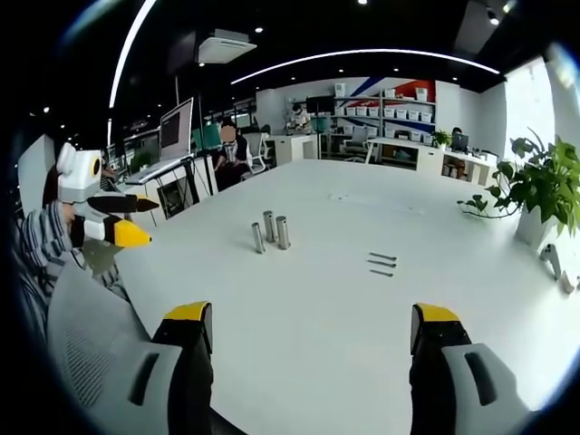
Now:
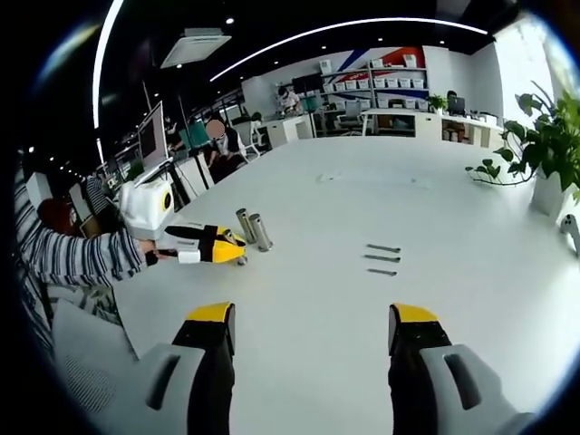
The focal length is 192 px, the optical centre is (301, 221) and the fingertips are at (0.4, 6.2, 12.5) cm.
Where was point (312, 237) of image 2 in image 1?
[324, 243]
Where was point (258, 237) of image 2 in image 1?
[280, 237]
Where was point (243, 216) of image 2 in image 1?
[269, 217]
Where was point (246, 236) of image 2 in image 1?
[267, 235]
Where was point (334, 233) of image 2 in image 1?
[343, 242]
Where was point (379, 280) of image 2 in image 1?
[379, 279]
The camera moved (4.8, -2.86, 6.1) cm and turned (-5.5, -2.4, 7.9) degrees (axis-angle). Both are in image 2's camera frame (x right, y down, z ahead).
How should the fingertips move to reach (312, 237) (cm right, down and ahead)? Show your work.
Same point in image 1: (324, 243)
Lens distortion: small
Without the rotation = (324, 243) rotated by (5.5, 2.4, -7.9) degrees = (334, 221)
Disparity in x = 334 − 312 = 22 px
Pixels from centre = 334 − 301 = 33 px
Depth = (focal length × move right − pixels from centre × move ahead) ÷ disparity = (192 × 4.8 − 33 × 6.1) ÷ 22 = (921.6 − 201.3) ÷ 22 = 720.3 ÷ 22 = 32.7 cm
Right of the camera = (x − centre x) × depth ÷ focal length = (312 − 301) × 32.7 ÷ 192 = 1.9 cm
Down from the camera = (y − centre y) × depth ÷ focal length = (237 − 221) × 32.7 ÷ 192 = 2.7 cm
From the fingertips = (right, down, depth) − fingertips = (1.9, 2.7, 32.7) − (0.4, 6.2, 12.5) = (1.5, -3.5, 20.2) cm
Between the fingers? no
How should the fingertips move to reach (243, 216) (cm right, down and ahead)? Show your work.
Same point in image 1: (269, 217)
Lens distortion: small
Without the rotation = (269, 217) rotated by (5.5, 2.4, -7.9) degrees = (276, 203)
Disparity in x = 276 − 243 = 33 px
Pixels from centre = 276 − 301 = -25 px
Depth = (focal length × move right − pixels from centre × move ahead) ÷ disparity = (192 × 4.8 − (-25) × 6.1) ÷ 33 = (921.6 − (-152.5)) ÷ 33 = 1074.1 ÷ 33 = 32.5 cm
Right of the camera ≈ -10.2 cm
Down from the camera ≈ -1.0 cm
From the fingertips = (right, down, depth) − fingertips = (-10.2, -1.0, 32.5) − (0.4, 6.2, 12.5) = (-10.6, -7.2, 20.0) cm
Between the fingers? no
